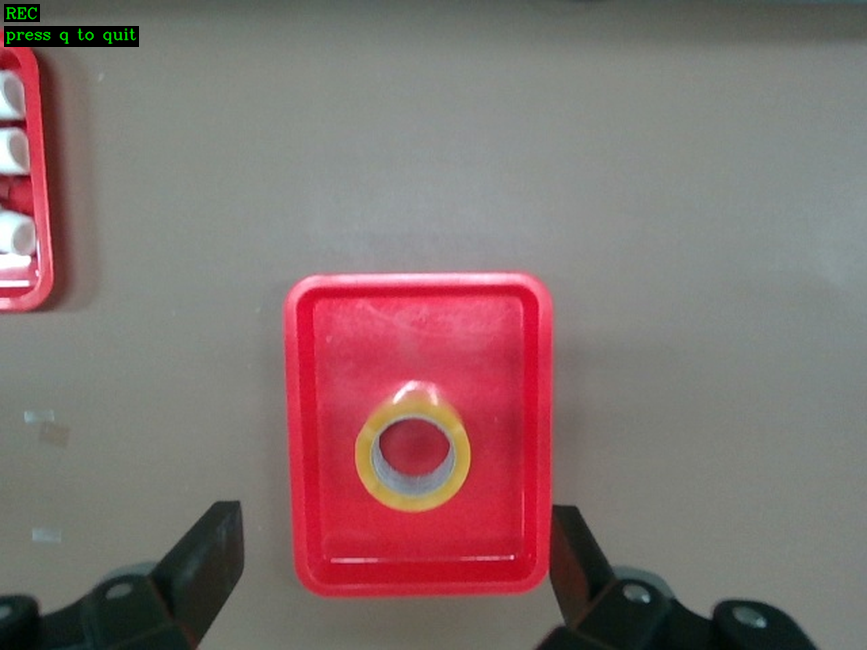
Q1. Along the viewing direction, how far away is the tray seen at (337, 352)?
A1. 0.547 metres

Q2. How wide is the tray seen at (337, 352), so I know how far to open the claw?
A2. 0.264 metres

